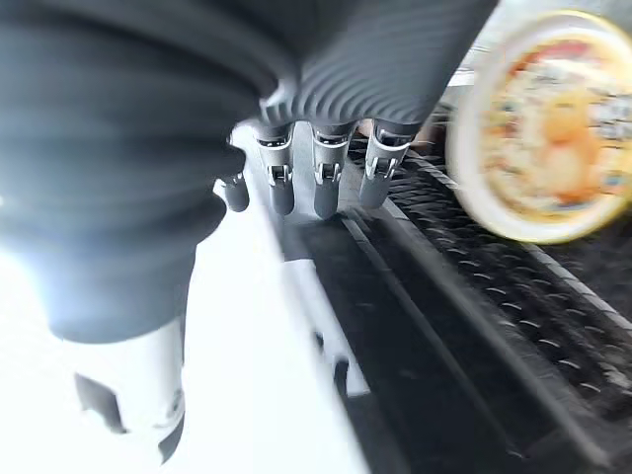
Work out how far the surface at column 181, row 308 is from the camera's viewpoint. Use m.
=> 0.07 metres.
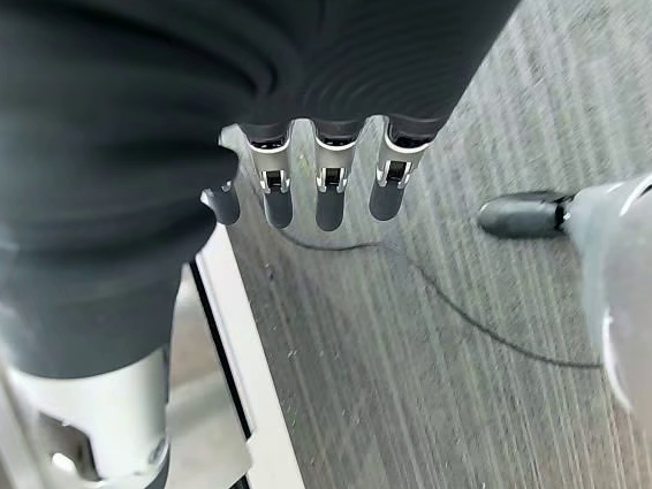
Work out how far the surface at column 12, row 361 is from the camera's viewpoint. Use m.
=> 0.06 metres.
